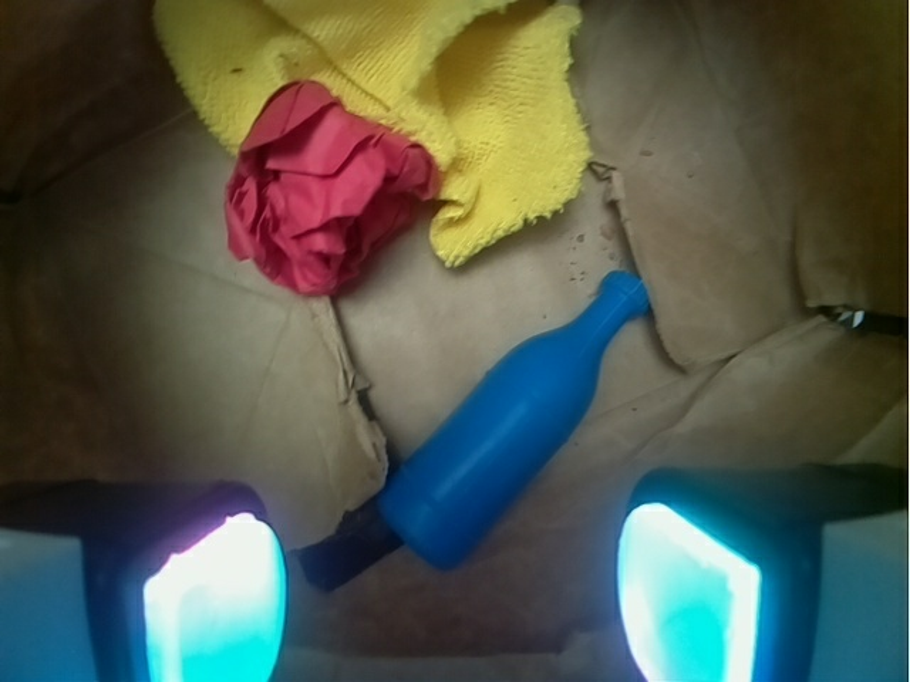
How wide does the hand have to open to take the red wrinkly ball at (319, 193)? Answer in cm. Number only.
4.7

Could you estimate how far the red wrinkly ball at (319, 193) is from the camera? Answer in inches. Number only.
4.5

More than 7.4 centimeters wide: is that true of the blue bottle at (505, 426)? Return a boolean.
false

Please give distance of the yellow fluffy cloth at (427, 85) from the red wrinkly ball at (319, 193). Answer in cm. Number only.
5.7

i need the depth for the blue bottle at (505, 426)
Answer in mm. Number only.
142

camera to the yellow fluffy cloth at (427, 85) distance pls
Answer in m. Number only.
0.142

